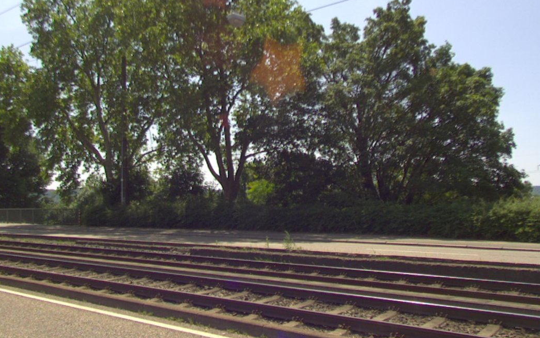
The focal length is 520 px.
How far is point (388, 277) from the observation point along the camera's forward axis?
11518 millimetres

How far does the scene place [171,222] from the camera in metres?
30.2

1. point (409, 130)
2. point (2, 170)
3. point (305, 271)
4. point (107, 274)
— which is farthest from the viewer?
point (2, 170)

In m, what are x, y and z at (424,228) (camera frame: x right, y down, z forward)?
(6.33, 2.41, 22.01)

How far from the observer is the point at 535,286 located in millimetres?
9970

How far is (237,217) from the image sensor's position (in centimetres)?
2769

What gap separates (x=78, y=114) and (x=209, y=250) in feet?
84.9

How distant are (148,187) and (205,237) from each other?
40.0ft

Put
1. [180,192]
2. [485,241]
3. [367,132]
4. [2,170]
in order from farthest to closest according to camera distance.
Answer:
[2,170] > [180,192] > [367,132] > [485,241]

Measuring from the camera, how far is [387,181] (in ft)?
94.1

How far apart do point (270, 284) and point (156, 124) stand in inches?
1012

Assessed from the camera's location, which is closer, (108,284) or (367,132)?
(108,284)

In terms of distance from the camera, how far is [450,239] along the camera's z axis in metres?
21.4

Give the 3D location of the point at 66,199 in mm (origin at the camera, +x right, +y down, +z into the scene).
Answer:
(-17262, 2508, 42604)

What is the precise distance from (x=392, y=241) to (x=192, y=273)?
1273cm

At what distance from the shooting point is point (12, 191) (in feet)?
214

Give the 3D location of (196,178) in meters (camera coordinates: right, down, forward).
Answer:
(-5.85, 0.74, 40.52)

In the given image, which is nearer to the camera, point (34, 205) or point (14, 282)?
point (14, 282)

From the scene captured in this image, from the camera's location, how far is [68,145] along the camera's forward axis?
38503 millimetres

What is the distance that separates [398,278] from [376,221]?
12.1 m

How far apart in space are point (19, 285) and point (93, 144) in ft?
113

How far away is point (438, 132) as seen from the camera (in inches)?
1032

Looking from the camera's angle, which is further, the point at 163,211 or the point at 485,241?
the point at 163,211
